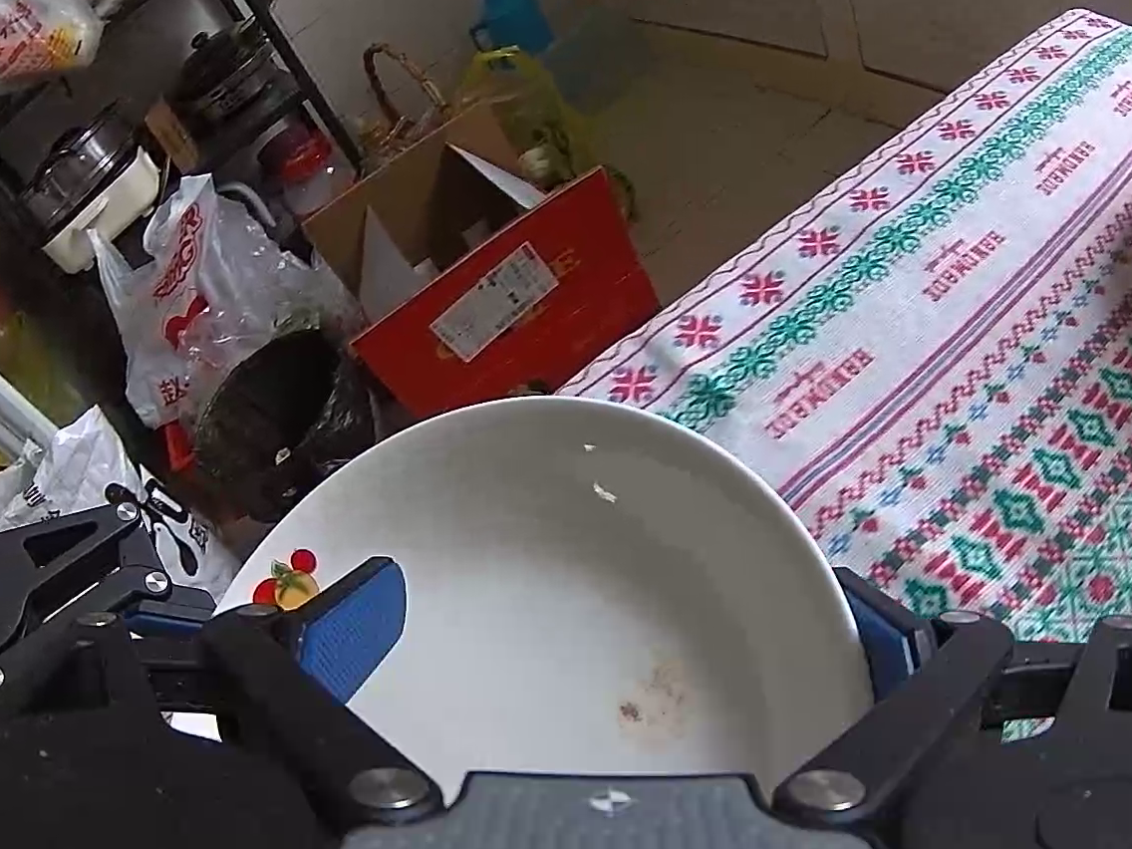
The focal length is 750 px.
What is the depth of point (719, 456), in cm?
14.0
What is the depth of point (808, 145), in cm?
121.1
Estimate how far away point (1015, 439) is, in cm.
18.2
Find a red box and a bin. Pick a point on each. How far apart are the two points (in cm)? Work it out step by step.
Red box: pixel (515, 306), depth ≈ 75.8 cm
Bin: pixel (286, 416), depth ≈ 93.5 cm
Gap in the image plane ≈ 35.7 cm
Depth gap = 93.5 − 75.8 = 17.7 cm
Straight-line distance = √(gap in the image plane² + depth gap²) = √(35.7² + 17.7²) = 39.8 cm
